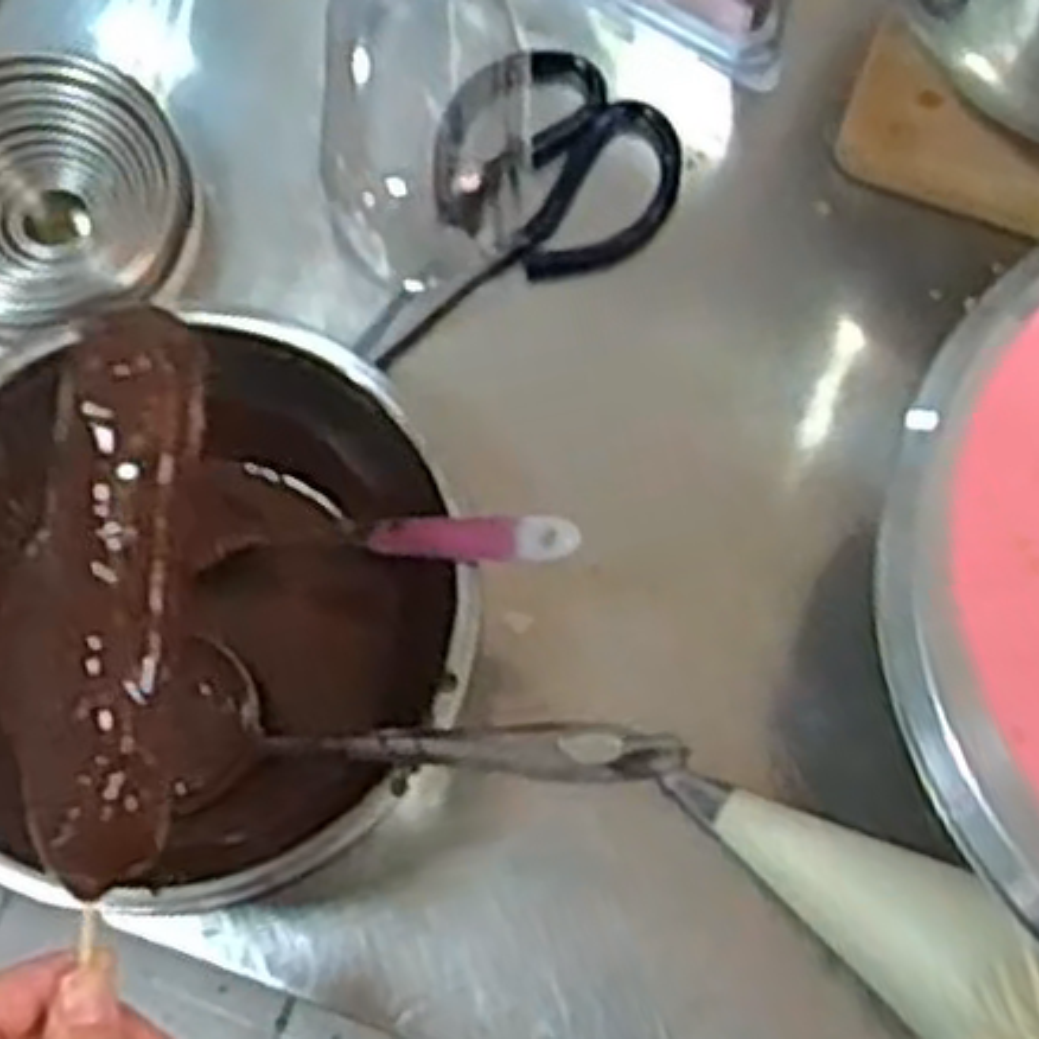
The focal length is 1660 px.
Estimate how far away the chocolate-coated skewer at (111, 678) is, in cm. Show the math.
Edges: (132, 306), (86, 971)
Real size ≈ 17.4 cm
Size in pixels = √((132 - 86)² + (971 - 306)²) = 667 px
Distance = focal length × real size / size in pixels = 1660 × 17.4 / 667 = 43.3 cm
